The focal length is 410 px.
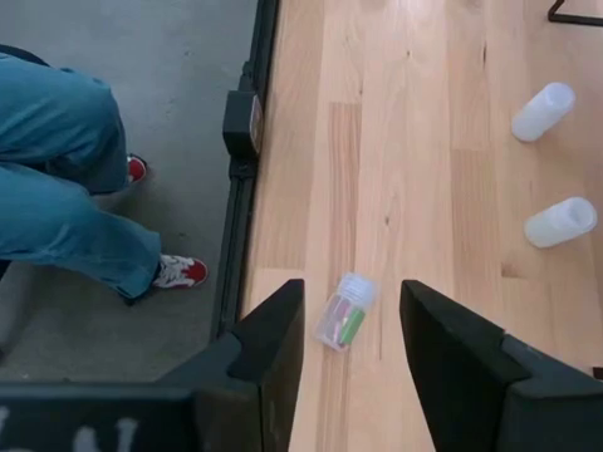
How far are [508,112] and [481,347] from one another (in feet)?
1.426

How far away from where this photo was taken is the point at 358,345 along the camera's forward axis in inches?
14.19

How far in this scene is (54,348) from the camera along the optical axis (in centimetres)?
111.7

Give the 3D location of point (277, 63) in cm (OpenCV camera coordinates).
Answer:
(-2.6, -17.6, 44.5)

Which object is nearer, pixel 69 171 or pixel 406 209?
pixel 406 209

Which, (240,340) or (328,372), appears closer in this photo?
(240,340)

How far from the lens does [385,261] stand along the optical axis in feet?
1.253

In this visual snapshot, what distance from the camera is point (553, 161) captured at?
1.356 ft

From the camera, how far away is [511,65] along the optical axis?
1.466ft

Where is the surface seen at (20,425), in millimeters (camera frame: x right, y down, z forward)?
(-25, 18, 37)

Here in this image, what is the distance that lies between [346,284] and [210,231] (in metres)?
0.933

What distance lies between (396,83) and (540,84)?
16.4cm

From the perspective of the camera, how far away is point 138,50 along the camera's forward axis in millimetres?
1414

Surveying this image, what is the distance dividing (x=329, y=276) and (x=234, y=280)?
87mm

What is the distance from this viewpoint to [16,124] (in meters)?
0.643

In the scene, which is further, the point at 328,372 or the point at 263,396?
the point at 328,372

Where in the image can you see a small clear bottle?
(344, 312)

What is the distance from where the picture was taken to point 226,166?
4.225 feet
